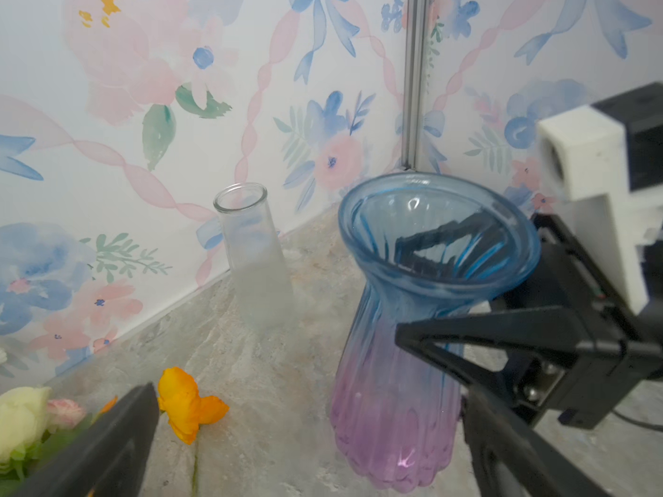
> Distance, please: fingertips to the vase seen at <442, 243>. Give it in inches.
6.0
